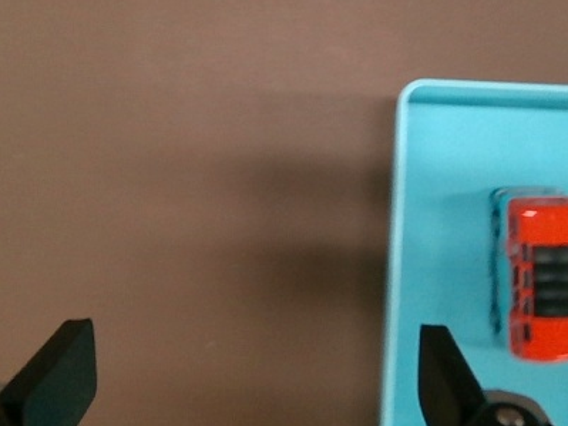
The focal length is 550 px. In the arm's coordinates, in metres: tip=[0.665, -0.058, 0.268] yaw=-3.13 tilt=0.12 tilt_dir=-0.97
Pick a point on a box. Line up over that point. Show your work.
Box: at (395, 264)
Where the gripper would land: (303, 208)
Gap right in the image: about 0.062 m
Gap up in the image: about -0.025 m
Image right, in the arm's axes = (cos(yaw), sin(yaw)) = (cos(-3.13), sin(-3.13)) = (-1.000, -0.012)
Image up, in the arm's axes = (-sin(yaw), cos(yaw)) = (0.012, -1.000)
Move = gap right * image right + gap up * image up = 0.062 * (-1.000, -0.012) + (-0.025) * (0.012, -1.000) = (-0.062, 0.024) m
Goal = tip + move = (0.665, -0.058) + (-0.062, 0.024) = (0.603, -0.034) m
Distance to move = sqrt((-0.062)^2 + 0.024^2) = 0.066 m
Lined up to begin with (within 0.02 m)? 0.066 >= 0.02, so no
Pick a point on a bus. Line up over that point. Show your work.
Bus: at (544, 279)
Where the gripper would land: (303, 208)
Gap right in the image: about 0.164 m
Gap up in the image: about -0.041 m
Image right, in the arm's axes = (cos(yaw), sin(yaw)) = (cos(-3.13), sin(-3.13)) = (-1.000, -0.012)
Image up, in the arm's axes = (-sin(yaw), cos(yaw)) = (0.012, -1.000)
Move = gap right * image right + gap up * image up = 0.164 * (-1.000, -0.012) + (-0.041) * (0.012, -1.000) = (-0.164, 0.039) m
Goal = tip + move = (0.665, -0.058) + (-0.164, 0.039) = (0.501, -0.019) m
Distance to move = sqrt((-0.164)^2 + 0.039^2) = 0.169 m
Lined up to begin with (within 0.02 m)? 0.169 >= 0.02, so no
